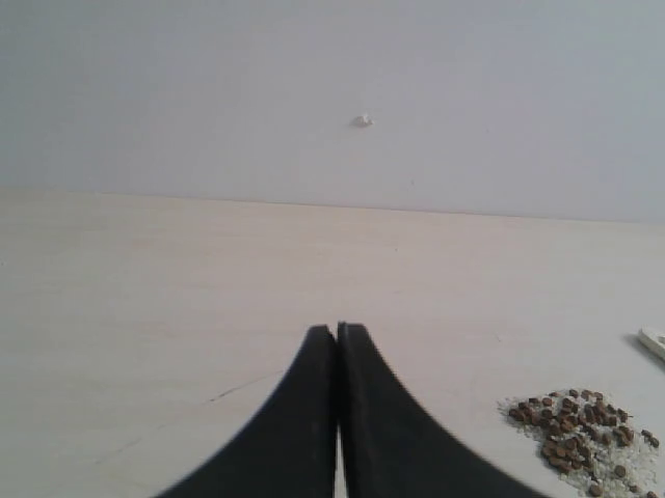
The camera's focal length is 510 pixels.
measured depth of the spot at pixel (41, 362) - 400 mm.
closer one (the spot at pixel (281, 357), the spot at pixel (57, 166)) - The spot at pixel (281, 357).
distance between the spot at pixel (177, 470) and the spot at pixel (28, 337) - 187 mm.
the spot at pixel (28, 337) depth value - 422 mm.
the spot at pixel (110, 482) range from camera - 316 mm.
